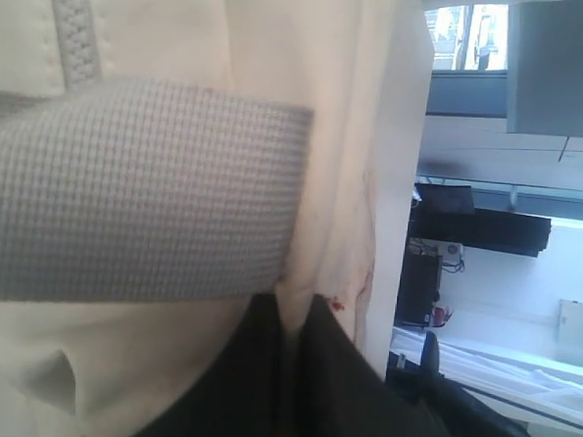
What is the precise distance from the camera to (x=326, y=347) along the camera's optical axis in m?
0.091

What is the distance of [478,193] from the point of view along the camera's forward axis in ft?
7.986

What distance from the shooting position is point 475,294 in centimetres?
256.4

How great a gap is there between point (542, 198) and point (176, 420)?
8.607ft

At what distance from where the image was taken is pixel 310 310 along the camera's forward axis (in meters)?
0.105

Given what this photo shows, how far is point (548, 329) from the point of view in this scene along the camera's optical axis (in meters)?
2.517

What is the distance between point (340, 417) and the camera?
70 millimetres

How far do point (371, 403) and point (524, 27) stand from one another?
1269 millimetres

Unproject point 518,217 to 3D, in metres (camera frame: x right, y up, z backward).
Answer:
(1.101, 0.009, -2.382)

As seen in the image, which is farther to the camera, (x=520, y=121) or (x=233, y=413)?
(x=520, y=121)

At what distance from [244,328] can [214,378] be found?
1.8cm

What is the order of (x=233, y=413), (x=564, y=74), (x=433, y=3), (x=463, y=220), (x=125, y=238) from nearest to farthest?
(x=233, y=413), (x=125, y=238), (x=433, y=3), (x=564, y=74), (x=463, y=220)

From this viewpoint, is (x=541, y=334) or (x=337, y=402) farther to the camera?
(x=541, y=334)

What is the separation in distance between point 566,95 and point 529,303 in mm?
1516

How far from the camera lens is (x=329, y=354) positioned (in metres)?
0.089

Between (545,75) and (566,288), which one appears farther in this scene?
(566,288)

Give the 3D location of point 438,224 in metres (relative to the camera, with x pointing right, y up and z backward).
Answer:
(0.746, -0.031, -2.478)

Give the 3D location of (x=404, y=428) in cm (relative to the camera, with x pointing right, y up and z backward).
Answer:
(1.5, -2.8, -6.8)

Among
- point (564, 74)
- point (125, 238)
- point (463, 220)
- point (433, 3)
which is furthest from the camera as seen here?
point (463, 220)

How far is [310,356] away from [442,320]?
2715 millimetres

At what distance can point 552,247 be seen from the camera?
2.428 meters

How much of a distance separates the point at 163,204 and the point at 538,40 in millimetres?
1279

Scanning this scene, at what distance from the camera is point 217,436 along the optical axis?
6.3 centimetres
